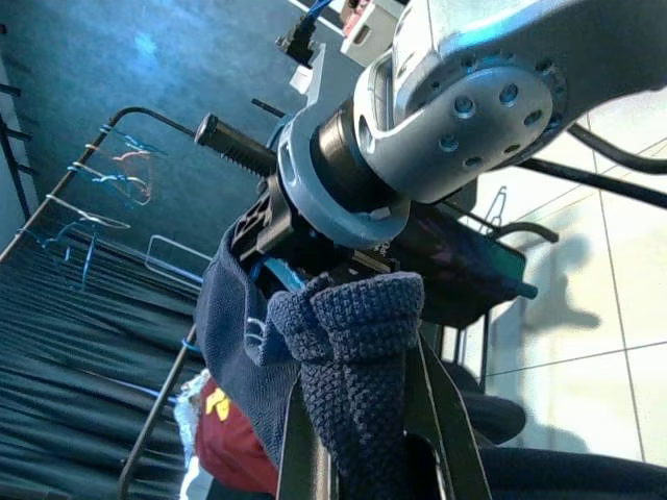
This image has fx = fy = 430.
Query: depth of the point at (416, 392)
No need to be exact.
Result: 7 cm
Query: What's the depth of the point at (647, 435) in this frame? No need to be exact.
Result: 81 cm
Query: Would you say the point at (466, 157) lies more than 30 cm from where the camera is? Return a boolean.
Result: False
